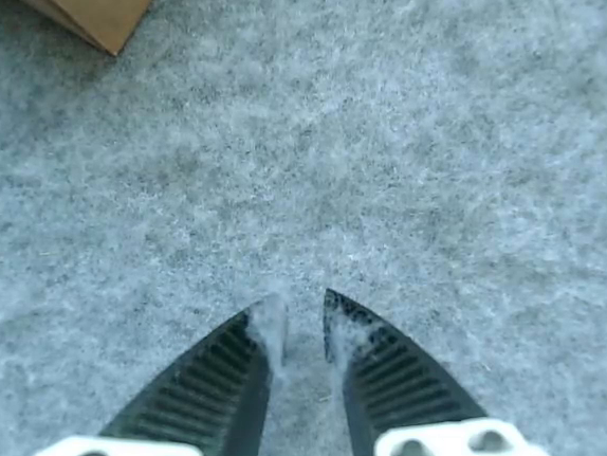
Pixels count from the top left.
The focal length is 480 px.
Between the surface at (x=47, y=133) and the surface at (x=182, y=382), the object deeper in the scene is the surface at (x=47, y=133).
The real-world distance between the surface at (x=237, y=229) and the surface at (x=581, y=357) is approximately 0.10 meters.
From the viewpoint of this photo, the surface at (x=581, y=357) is 0.12 meters away.
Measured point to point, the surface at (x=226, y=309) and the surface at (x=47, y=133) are 0.08 meters apart.
